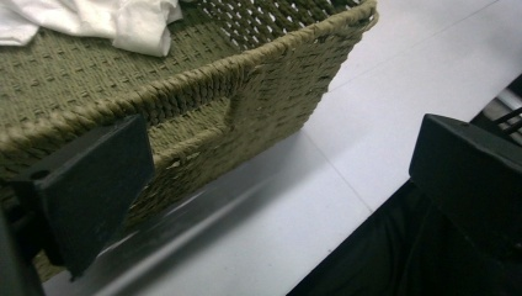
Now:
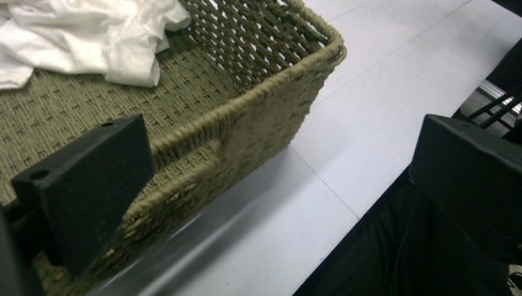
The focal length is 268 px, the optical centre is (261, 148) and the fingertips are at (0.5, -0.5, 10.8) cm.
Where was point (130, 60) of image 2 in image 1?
[139, 26]
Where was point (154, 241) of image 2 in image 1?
[150, 215]
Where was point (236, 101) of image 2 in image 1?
[252, 52]
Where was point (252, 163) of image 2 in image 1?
[262, 141]
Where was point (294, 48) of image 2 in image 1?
[318, 15]
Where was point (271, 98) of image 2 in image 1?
[291, 57]
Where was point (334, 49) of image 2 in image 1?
[365, 10]
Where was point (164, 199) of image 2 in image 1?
[163, 164]
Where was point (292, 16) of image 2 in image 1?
out of view
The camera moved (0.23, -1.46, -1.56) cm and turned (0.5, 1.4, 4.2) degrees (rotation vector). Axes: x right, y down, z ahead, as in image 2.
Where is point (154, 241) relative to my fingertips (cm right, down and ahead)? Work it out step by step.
Match in image 1: (150, 215)
Lens distortion: small
With the camera's turn undone = (150, 215) rotated by (-0.5, -1.4, -4.2) degrees = (147, 226)
Shift in y = 226 - 241 = -15 px
Pixels from centre = 226 - 148 = 78 px
Depth = (focal length * move down - pixels from centre * move ahead) / shift = (268 * (-1.46) - 78 * (-1.56)) / (-15) = (-391.28 - (-121.68)) / (-15) = -269.6 / (-15) = 18.0 cm
Right of the camera = (x - centre x) * depth / focal length = (154 - 261) * 18.0 / 268 = -7.2 cm
Down from the camera = (y - centre y) * depth / focal length = (241 - 148) * 18.0 / 268 = 6.2 cm
Offset = (right, down, depth) - fingertips = (-7.2, 6.2, 18.0) - (0.5, -0.5, 10.8) = (-7.7, 6.7, 7.2) cm
Would the fingertips close on that exact spot? no
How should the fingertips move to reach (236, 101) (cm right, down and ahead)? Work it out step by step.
Match in image 1: (252, 52)
Lens distortion: small
With the camera's turn undone = (252, 52) rotated by (-0.5, -1.4, -4.2) degrees = (239, 56)
Shift in y = 56 - 101 = -45 px
Pixels from centre = 56 - 148 = -92 px
Depth = (focal length * move down - pixels from centre * move ahead) / shift = (268 * (-1.46) - (-92) * (-1.56)) / (-45) = (-391.28 - 143.52) / (-45) = -534.8 / (-45) = 11.9 cm
Right of the camera = (x - centre x) * depth / focal length = (236 - 261) * 11.9 / 268 = -1.1 cm
Down from the camera = (y - centre y) * depth / focal length = (101 - 148) * 11.9 / 268 = -2.1 cm
Offset = (right, down, depth) - fingertips = (-1.1, -2.1, 11.9) - (0.5, -0.5, 10.8) = (-1.6, -1.6, 1.1) cm
Would the fingertips close on that exact spot? no
